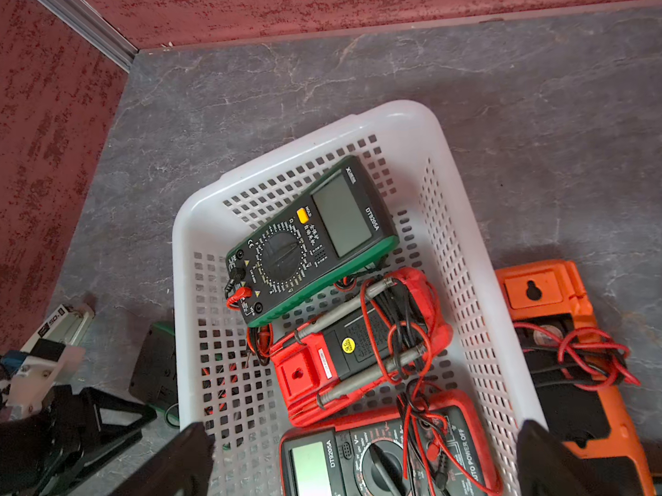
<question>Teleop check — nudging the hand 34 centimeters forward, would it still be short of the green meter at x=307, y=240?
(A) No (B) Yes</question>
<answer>(A)</answer>
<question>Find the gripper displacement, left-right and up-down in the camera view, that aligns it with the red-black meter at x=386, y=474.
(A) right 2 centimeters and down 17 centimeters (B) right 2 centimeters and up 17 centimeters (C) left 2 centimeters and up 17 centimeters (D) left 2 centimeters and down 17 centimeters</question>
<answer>(A)</answer>
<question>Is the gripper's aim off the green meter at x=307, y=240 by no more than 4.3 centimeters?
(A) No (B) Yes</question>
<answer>(A)</answer>
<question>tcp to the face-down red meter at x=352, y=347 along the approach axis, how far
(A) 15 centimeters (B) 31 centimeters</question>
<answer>(A)</answer>
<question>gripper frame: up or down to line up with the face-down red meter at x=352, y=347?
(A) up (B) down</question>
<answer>(B)</answer>
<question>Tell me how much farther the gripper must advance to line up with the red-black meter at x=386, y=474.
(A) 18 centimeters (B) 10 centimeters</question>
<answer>(B)</answer>
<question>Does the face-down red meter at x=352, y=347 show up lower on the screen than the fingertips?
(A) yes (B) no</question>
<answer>(B)</answer>
